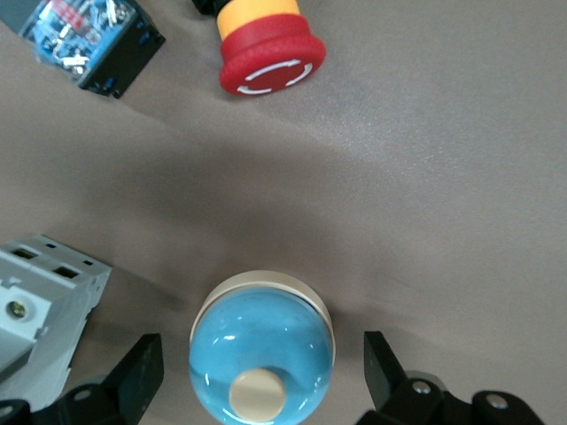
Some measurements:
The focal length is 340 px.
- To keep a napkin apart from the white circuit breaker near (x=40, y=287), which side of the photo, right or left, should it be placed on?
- right
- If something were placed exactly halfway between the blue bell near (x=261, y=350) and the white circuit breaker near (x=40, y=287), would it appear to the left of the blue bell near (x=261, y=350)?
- yes
